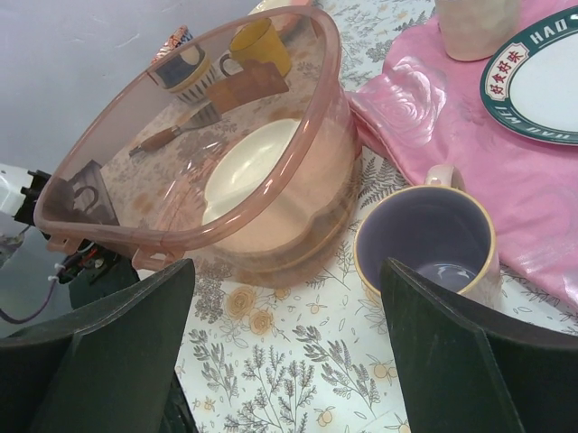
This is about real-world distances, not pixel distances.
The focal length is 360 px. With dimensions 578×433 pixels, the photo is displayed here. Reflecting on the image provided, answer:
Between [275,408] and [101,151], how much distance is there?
457 millimetres

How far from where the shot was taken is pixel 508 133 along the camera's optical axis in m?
0.35

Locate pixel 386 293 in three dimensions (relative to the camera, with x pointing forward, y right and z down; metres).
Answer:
(0.139, 0.038, 0.029)

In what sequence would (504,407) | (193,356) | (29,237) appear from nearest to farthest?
(504,407)
(193,356)
(29,237)

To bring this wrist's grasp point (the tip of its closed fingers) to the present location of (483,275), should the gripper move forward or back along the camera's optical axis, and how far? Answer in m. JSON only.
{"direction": "forward", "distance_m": 0.042}

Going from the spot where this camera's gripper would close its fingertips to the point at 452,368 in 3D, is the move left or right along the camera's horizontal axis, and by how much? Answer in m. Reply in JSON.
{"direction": "right", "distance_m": 0.039}

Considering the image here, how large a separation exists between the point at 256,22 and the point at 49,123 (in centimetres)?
60.3

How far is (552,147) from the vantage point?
1.062ft

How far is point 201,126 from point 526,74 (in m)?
0.49

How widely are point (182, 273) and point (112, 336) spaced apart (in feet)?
0.17

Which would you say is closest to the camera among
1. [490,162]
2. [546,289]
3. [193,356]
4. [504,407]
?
[504,407]

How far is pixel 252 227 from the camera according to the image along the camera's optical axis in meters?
0.32

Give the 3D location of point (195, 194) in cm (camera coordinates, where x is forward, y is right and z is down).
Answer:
(58.1, -15.4, -4.3)

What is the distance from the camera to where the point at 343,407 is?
0.30 metres

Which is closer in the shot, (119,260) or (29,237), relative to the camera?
(119,260)

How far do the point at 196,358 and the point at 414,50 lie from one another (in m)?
0.47

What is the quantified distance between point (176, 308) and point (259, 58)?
1.478 feet

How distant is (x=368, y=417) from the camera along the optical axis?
11.23 inches

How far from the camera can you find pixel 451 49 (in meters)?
0.45

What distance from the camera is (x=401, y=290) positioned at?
4.69 inches

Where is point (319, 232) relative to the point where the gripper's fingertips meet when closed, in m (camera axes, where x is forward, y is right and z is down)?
(0.224, 0.033, -0.007)

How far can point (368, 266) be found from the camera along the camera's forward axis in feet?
0.79

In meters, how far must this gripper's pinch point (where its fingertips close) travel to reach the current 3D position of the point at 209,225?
0.12

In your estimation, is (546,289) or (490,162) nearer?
(546,289)

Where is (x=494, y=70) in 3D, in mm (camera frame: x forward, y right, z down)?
(390, 228, -166)

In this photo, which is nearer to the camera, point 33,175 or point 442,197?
point 442,197

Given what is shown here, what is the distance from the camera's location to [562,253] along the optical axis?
267 mm
